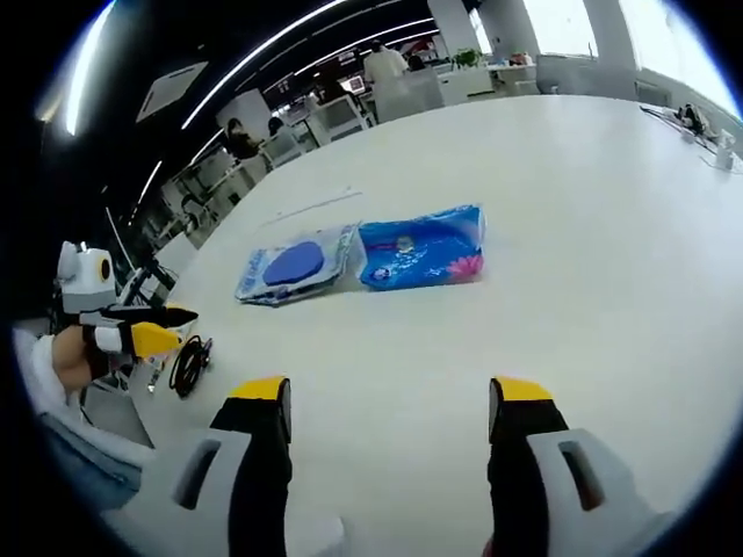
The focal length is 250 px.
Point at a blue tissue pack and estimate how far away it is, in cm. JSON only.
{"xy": [432, 250], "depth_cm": 25.0}
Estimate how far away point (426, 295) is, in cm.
22.9
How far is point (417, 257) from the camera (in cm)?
25.3
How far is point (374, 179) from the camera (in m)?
0.47
